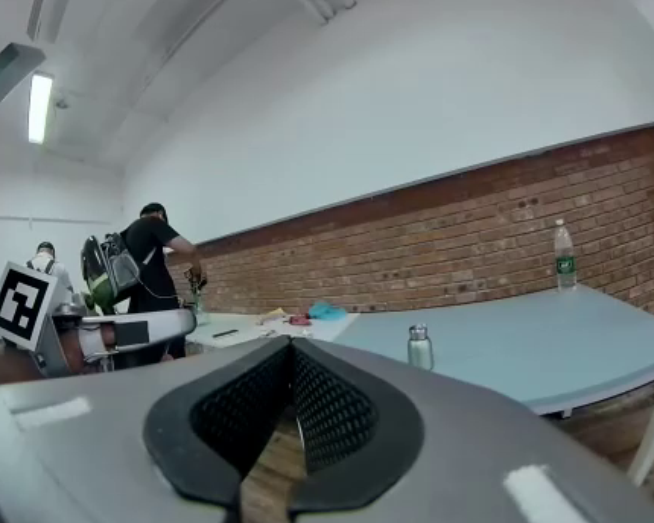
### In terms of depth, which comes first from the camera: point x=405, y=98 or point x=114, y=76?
Point x=405, y=98

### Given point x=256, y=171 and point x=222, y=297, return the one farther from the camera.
Point x=222, y=297

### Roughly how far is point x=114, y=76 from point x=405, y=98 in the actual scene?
269 centimetres

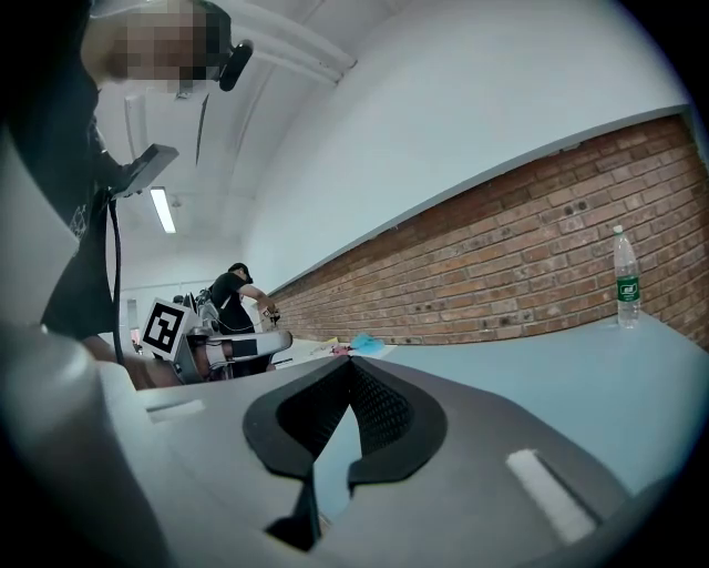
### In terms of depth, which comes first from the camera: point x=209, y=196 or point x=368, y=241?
Point x=368, y=241

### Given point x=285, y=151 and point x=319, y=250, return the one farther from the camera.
Point x=285, y=151

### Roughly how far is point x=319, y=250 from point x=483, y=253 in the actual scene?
97 centimetres

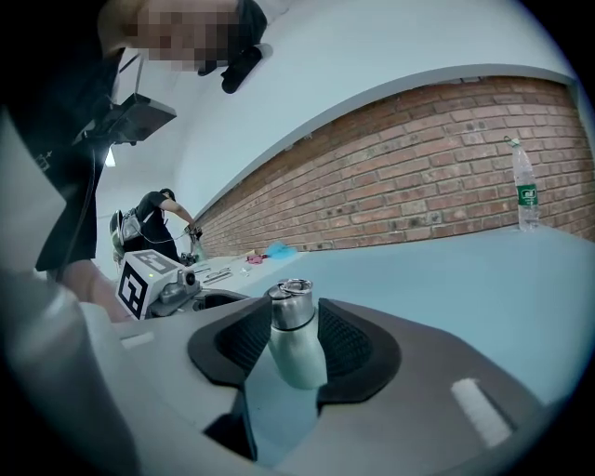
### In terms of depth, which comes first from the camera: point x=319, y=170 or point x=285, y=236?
Point x=319, y=170

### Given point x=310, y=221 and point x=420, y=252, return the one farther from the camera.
Point x=310, y=221

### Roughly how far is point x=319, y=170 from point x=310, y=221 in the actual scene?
29 centimetres

